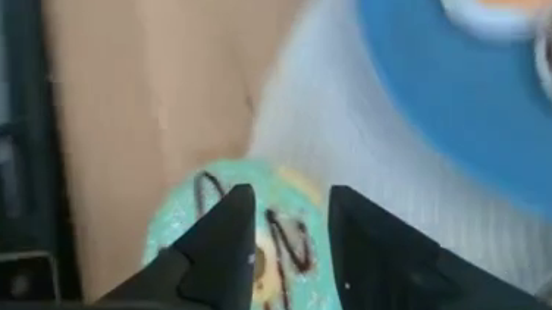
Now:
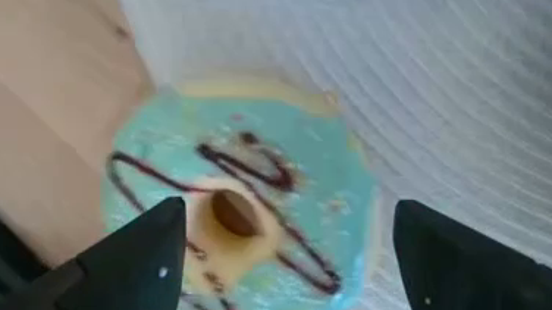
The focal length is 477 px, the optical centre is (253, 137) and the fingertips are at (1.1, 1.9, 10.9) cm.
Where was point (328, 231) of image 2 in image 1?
out of view
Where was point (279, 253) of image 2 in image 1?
[267, 304]
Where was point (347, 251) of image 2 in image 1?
out of view
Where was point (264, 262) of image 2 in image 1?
[256, 304]
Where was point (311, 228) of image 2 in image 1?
[299, 303]
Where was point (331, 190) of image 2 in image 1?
[325, 289]
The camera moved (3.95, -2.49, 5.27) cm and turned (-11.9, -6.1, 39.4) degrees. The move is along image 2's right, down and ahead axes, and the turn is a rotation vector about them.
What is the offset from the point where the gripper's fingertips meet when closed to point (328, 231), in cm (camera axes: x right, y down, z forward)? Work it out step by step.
In image 1: out of view, so can't triangulate
Depth by eye: about 11.2 cm
Right of the camera = (x - centre x) * depth / focal length = (328 - 253) * 11.2 / 477 = 1.8 cm
Down from the camera = (y - centre y) * depth / focal length = (231 - 137) * 11.2 / 477 = 2.2 cm
From the fingertips = (right, down, depth) - fingertips = (1.8, 2.2, 11.2) - (1.1, 1.9, 10.9) = (0.7, 0.3, 0.3) cm
Would closing now pinch that exact spot? yes
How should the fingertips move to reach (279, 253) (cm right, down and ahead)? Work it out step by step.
In image 1: (267, 304)
Lens distortion: small
Corrected for the turn = (267, 304) rotated by (11.9, 6.1, -39.4) degrees = (381, 147)
Parallax in y = 147 - 253 = -106 px
Pixels from centre = 147 - 137 = 10 px
Depth = (focal length * move down - pixels from centre * move ahead) / parallax = (477 * (-2.49) - 10 * 5.27) / (-106) = (-1187.73 - 52.7) / (-106) = -1240.43 / (-106) = 11.7 cm
Right of the camera = (x - centre x) * depth / focal length = (279 - 253) * 11.7 / 477 = 0.6 cm
Down from the camera = (y - centre y) * depth / focal length = (253 - 137) * 11.7 / 477 = 2.8 cm
From the fingertips = (right, down, depth) - fingertips = (0.6, 2.8, 11.7) - (1.1, 1.9, 10.9) = (-0.5, 0.9, 0.8) cm
Would closing now pinch that exact spot? maybe
